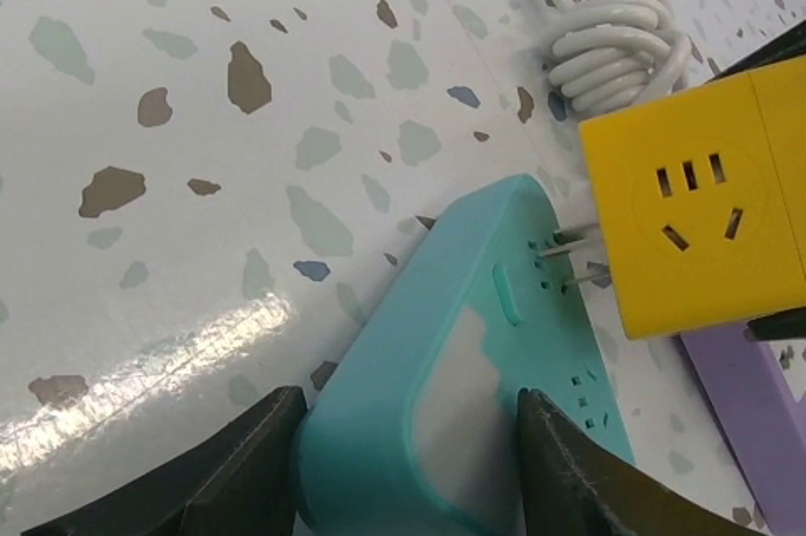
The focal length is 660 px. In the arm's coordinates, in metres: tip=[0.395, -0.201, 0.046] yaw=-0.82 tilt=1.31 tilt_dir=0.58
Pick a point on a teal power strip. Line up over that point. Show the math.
Teal power strip: at (406, 443)
Spot straight below the gripper: (408, 401)
Error right in the picture ≈ -0.016 m
Error up in the picture ≈ -0.015 m
Picture right, in the arm's axes = (cos(yaw), sin(yaw)) = (cos(-0.82), sin(-0.82)) = (0.682, -0.731)
Picture up, in the arm's axes = (-sin(yaw), cos(yaw)) = (0.731, 0.682)
Move = error right * picture right + error up * picture up = -0.016 * (0.682, -0.731) + (-0.015) * (0.731, 0.682) = (-0.022, 0.001) m
New position = tip + move = (0.395, -0.201) + (-0.022, 0.001) = (0.373, -0.200) m
Distance to move = sqrt((-0.022)^2 + 0.001^2) = 0.022 m
Lined up before moving (within 0.02 m)? 0.022 >= 0.02, so no
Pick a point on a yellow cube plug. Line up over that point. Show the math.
Yellow cube plug: at (726, 180)
Spot straight below the gripper: (408, 401)
Error right in the picture ≈ 0.055 m
Error up in the picture ≈ 0.050 m
Picture right, in the arm's axes = (cos(yaw), sin(yaw)) = (cos(-0.82), sin(-0.82)) = (0.682, -0.731)
Picture up, in the arm's axes = (-sin(yaw), cos(yaw)) = (0.731, 0.682)
Move = error right * picture right + error up * picture up = 0.055 * (0.682, -0.731) + 0.050 * (0.731, 0.682) = (0.074, -0.006) m
New position = tip + move = (0.395, -0.201) + (0.074, -0.006) = (0.469, -0.207) m
Distance to move = sqrt(0.074^2 + (-0.006)^2) = 0.074 m
Lined up before moving (within 0.02 m)? 0.074 >= 0.02, so no
